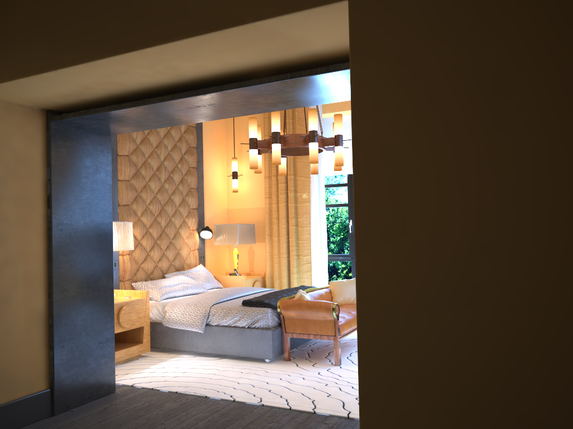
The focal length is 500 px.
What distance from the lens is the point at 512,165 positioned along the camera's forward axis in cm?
174

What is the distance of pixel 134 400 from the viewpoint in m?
3.83

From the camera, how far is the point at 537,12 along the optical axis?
5.60 feet

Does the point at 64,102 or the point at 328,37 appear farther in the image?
the point at 64,102

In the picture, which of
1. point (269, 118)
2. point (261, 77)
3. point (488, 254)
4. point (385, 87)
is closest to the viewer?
point (488, 254)

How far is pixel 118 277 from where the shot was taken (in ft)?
18.8

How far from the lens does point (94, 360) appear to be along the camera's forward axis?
3869mm

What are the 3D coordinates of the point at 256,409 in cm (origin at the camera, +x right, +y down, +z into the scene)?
(-22, 133, 358)

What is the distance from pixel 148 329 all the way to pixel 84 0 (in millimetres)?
3462

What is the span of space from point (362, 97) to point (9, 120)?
2565 millimetres

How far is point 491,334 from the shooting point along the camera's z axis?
1761 millimetres

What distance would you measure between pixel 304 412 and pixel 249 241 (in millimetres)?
4005

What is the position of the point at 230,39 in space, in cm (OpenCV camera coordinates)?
(-27, -89, 238)

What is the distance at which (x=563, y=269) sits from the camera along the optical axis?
5.46 feet

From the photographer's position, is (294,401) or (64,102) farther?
(294,401)

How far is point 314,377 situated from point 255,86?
2602 mm

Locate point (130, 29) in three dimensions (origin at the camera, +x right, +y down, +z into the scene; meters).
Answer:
(-0.79, -0.99, 2.52)

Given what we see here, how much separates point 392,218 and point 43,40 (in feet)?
7.33

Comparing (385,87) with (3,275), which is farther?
(3,275)

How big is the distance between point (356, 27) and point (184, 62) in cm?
108

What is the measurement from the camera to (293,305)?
4.80m

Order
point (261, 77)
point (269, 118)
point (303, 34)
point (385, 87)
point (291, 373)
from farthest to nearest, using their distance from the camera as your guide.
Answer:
point (269, 118) → point (291, 373) → point (261, 77) → point (303, 34) → point (385, 87)

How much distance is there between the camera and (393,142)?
6.30 feet
